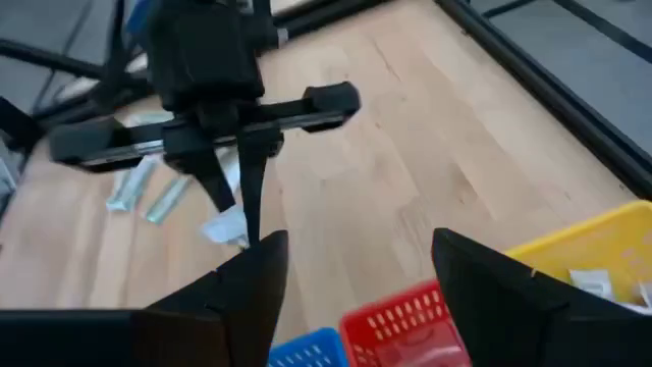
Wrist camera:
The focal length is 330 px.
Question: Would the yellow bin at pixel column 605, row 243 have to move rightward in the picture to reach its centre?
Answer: No

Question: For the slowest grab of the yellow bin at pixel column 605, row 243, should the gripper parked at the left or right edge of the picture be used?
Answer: Left

